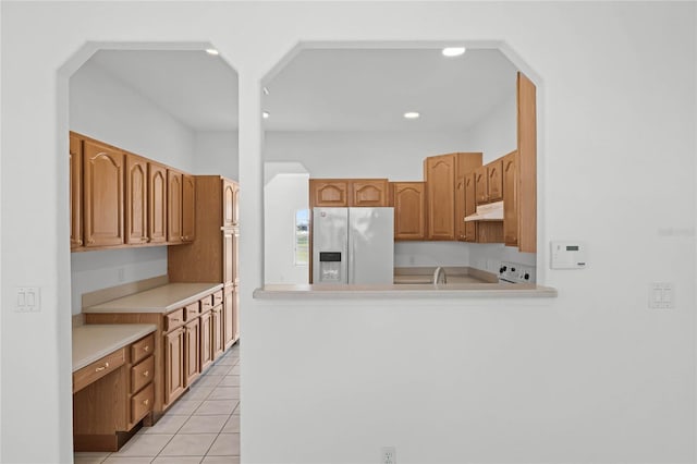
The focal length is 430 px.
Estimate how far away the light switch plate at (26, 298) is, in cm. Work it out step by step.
Edges: (15, 300), (41, 299)
Physical size ~ 12.0 cm
Size in the image = sqrt((41 - 15)**2 + (300 - 299)**2) = 26 px
Distance = focal length * physical size / size in the image = 430 * 12.0 / 26 = 198.5 cm
